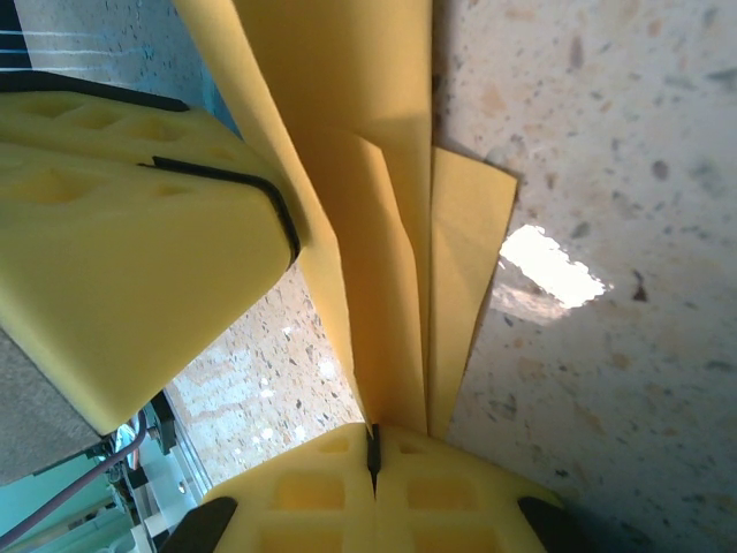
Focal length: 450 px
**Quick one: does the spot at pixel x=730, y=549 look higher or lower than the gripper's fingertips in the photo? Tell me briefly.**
In the photo, the spot at pixel x=730, y=549 appears lower than the gripper's fingertips.

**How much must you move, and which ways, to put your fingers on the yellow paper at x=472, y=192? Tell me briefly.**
About 0.01 m right, 0.06 m up and 0.01 m back.

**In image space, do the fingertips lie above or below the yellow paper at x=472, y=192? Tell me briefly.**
In the image, the fingertips are below the yellow paper at x=472, y=192.

